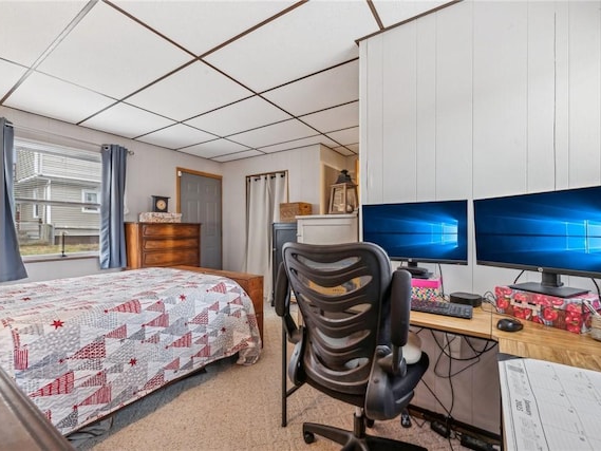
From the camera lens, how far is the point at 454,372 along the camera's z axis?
1.65 m

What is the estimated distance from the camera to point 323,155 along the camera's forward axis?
4.23 metres

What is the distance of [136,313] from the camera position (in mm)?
1806

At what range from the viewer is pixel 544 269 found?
1.21 meters

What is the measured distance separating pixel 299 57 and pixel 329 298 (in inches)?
70.3

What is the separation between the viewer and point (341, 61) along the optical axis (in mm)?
2113

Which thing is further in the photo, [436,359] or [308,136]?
[308,136]

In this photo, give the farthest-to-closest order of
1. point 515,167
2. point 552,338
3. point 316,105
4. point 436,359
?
point 316,105 > point 436,359 > point 515,167 > point 552,338

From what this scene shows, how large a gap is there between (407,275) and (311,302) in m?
0.44

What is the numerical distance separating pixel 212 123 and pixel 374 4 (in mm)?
2267

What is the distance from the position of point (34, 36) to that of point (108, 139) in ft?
6.67

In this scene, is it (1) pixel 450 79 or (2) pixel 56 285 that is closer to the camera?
(1) pixel 450 79

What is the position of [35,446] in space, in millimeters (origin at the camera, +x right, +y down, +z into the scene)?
(-385, 321, 415)

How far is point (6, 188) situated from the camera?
2.87 m

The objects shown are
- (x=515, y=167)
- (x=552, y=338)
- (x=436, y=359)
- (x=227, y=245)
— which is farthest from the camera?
(x=227, y=245)

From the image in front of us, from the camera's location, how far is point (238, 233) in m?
5.03

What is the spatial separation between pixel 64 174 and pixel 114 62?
203 cm

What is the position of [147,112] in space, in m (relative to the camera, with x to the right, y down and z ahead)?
(-1.63, -1.21, 3.02)

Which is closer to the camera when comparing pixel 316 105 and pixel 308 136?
pixel 316 105

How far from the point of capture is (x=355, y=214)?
2.38 meters

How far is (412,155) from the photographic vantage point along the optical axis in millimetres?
1774

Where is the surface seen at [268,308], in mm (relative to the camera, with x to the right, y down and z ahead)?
(-463, 1241, 4154)

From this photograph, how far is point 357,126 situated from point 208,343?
2842 mm
